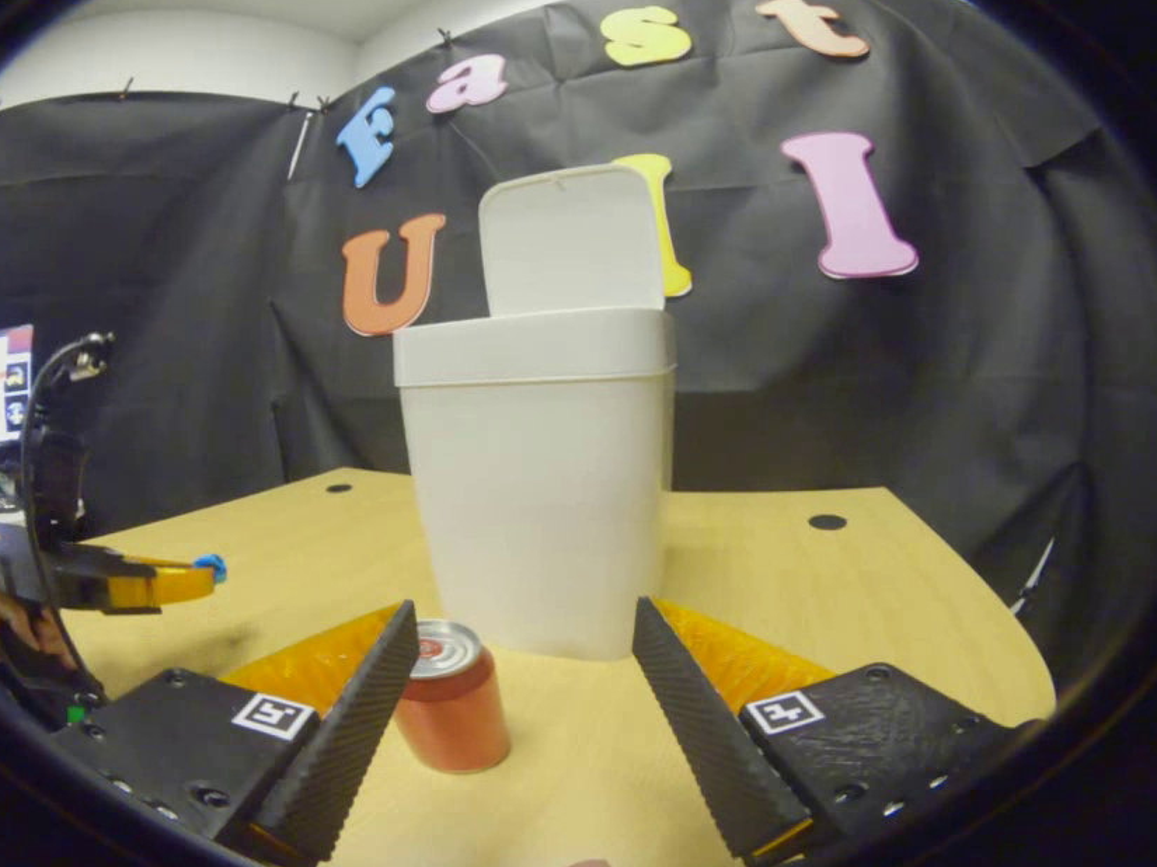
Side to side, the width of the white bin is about 190 mm.
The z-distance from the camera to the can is 172 mm.
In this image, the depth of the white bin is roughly 281 mm.
